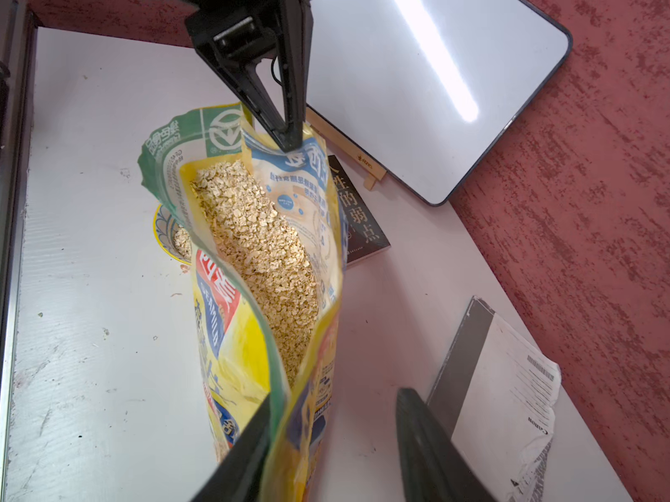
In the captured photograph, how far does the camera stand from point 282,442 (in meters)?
0.078

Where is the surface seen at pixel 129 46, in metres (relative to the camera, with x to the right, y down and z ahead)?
(-0.396, -0.368, 0.540)

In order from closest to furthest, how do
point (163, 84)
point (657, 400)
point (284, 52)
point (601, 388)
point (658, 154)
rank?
point (284, 52), point (658, 154), point (657, 400), point (601, 388), point (163, 84)

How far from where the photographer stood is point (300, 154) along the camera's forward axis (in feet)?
0.683

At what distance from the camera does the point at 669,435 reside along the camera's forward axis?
402mm

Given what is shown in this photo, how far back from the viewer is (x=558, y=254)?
1.589ft

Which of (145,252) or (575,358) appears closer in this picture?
(145,252)

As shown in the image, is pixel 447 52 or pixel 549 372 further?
pixel 549 372

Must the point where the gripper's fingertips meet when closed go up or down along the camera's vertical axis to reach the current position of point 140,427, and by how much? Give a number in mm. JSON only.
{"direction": "down", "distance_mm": 117}

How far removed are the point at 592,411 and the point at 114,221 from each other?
79.6cm

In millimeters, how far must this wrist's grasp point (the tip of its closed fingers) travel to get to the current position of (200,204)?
159

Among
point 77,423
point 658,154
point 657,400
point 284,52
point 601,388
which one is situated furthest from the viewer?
point 601,388

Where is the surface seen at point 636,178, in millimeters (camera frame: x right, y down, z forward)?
(418, -93, 384)

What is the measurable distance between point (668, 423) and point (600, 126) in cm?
40.9

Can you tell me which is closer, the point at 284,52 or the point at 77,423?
the point at 284,52

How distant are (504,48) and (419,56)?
125 millimetres

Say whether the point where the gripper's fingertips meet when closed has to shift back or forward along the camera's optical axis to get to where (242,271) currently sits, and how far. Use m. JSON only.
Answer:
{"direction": "forward", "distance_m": 0.100}

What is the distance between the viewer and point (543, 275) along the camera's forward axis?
512 millimetres

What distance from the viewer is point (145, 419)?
0.293 m

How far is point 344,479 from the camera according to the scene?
12.82 inches

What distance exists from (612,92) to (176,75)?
2.370 ft

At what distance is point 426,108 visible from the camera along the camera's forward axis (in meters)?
0.480

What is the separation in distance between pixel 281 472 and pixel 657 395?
59.8cm

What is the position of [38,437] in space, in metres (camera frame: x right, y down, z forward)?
(-0.271, 0.159, 0.264)

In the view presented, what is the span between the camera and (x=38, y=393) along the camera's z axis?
0.278m

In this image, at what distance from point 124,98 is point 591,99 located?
29.15 inches

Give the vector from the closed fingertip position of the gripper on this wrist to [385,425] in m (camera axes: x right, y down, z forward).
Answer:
(0.064, 0.161, 0.272)
